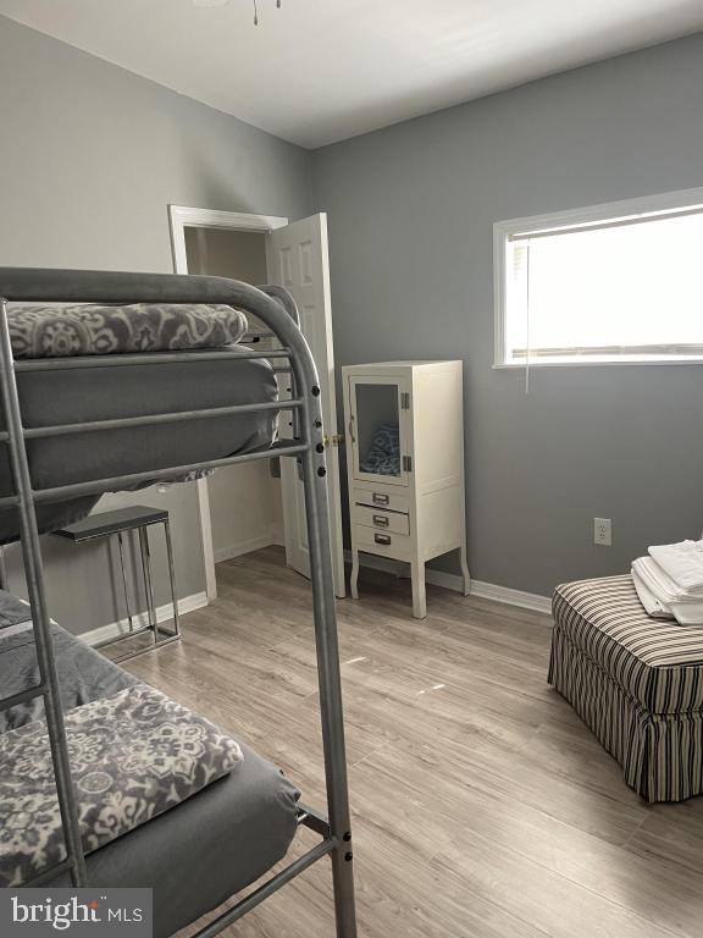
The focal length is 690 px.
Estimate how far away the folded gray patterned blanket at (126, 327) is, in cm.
97.9
